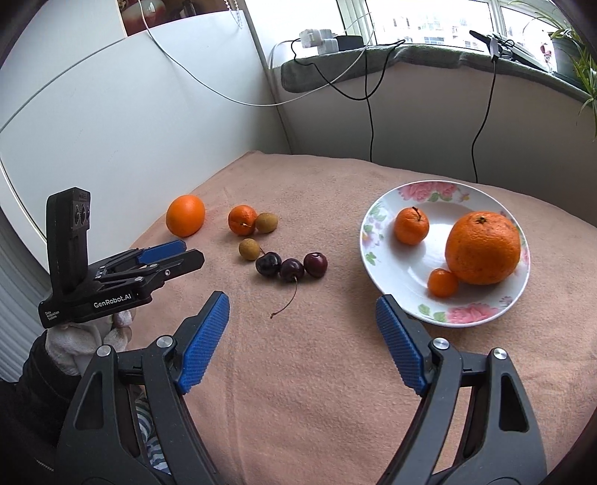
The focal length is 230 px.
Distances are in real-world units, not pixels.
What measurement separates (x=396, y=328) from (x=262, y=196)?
320 millimetres

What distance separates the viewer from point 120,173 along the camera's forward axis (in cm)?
30.7

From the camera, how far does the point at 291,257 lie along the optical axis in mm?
258

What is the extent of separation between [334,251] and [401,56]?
0.372 metres

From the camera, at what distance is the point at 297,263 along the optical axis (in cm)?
22.8

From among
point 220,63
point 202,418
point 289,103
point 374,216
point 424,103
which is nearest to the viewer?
point 202,418

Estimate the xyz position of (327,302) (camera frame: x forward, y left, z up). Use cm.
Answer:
(20.4, -2.5, -6.1)

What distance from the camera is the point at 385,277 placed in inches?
7.09

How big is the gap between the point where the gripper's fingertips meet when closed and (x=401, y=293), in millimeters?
87

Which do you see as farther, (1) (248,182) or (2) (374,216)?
(1) (248,182)

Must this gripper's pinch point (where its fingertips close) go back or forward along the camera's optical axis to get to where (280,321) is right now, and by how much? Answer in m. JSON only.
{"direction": "forward", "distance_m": 0.072}

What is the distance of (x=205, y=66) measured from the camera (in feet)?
1.186

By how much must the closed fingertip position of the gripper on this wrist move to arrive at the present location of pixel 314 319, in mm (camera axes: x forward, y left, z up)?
(64, -12, -37)

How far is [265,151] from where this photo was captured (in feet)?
1.897

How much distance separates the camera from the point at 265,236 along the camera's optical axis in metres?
0.297

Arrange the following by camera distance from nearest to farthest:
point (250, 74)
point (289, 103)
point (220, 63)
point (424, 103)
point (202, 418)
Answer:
point (202, 418)
point (424, 103)
point (220, 63)
point (250, 74)
point (289, 103)

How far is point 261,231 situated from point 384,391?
0.233 m

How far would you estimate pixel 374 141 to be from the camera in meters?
0.457

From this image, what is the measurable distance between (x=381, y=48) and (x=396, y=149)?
0.221 m

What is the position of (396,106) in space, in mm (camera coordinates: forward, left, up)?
(372, -189, 254)

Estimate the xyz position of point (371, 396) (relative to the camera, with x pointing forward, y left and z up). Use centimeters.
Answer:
(13.1, -5.1, -11.6)

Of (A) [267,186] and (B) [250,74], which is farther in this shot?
(B) [250,74]

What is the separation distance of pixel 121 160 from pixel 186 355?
407 mm

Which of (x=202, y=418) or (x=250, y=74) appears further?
(x=250, y=74)

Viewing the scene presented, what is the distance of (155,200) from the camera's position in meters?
0.382

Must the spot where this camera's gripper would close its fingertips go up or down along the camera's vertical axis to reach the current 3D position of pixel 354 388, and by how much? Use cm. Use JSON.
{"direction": "down", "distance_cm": 7.6}

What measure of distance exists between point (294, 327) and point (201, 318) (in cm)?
12.1
